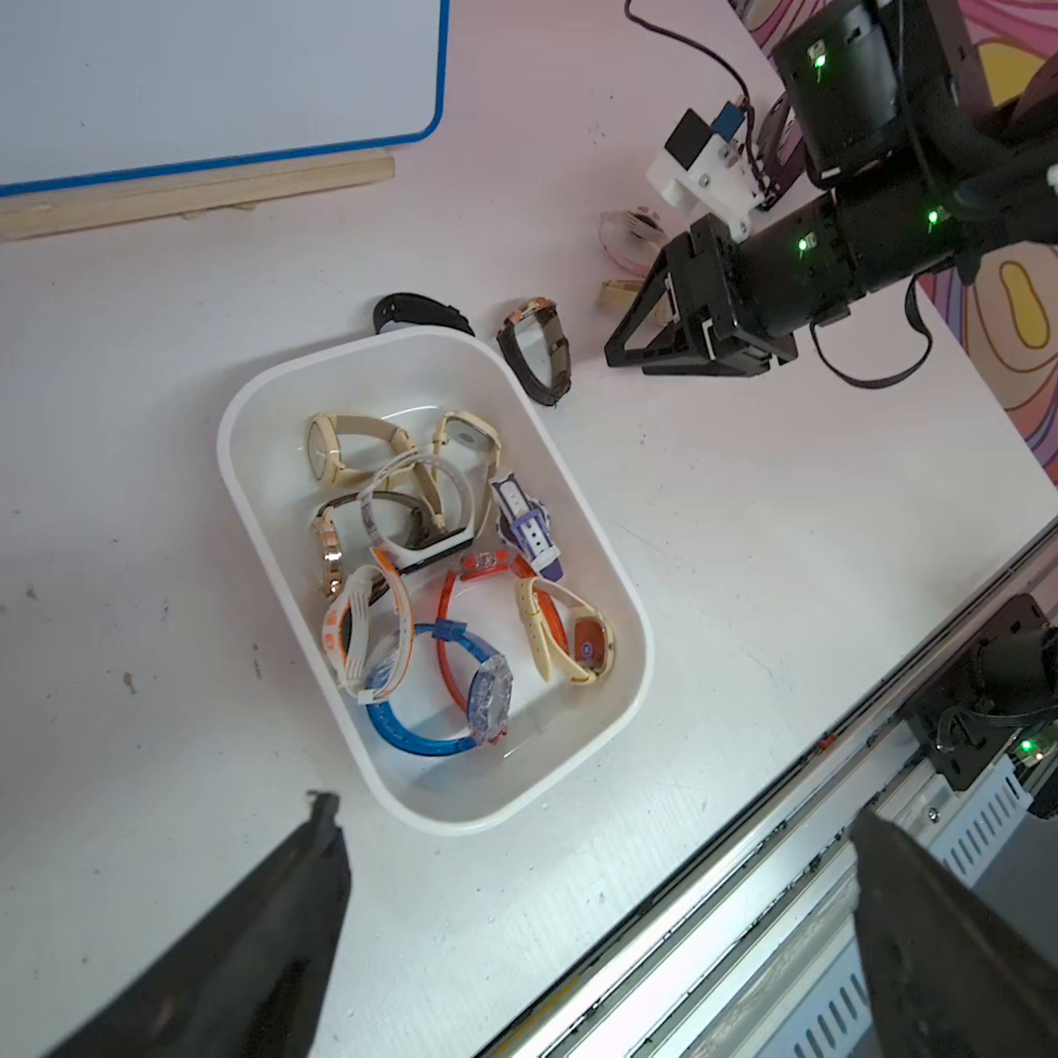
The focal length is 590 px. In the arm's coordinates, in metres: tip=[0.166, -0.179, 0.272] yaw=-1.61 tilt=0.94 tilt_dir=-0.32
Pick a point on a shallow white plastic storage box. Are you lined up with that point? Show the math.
Shallow white plastic storage box: pixel (477, 809)
Spot straight below the gripper: (437, 821)
Offset right in the image ≈ 0.019 m
Offset up in the image ≈ 0.005 m
Image right, in the arm's axes = (cos(yaw), sin(yaw)) = (cos(-1.61), sin(-1.61)) = (-0.039, -0.999)
Image up, in the arm's axes = (-sin(yaw), cos(yaw)) = (0.999, -0.039)
Move = offset right * image right + offset up * image up = 0.019 * (-0.039, -0.999) + 0.005 * (0.999, -0.039) = (0.004, -0.019) m
New position = tip + move = (0.166, -0.179) + (0.004, -0.019) = (0.170, -0.198) m
Distance to move = sqrt(0.004^2 + (-0.019)^2) = 0.019 m
Lined up (within 0.02 m)? 0.019 < 0.02, so yes
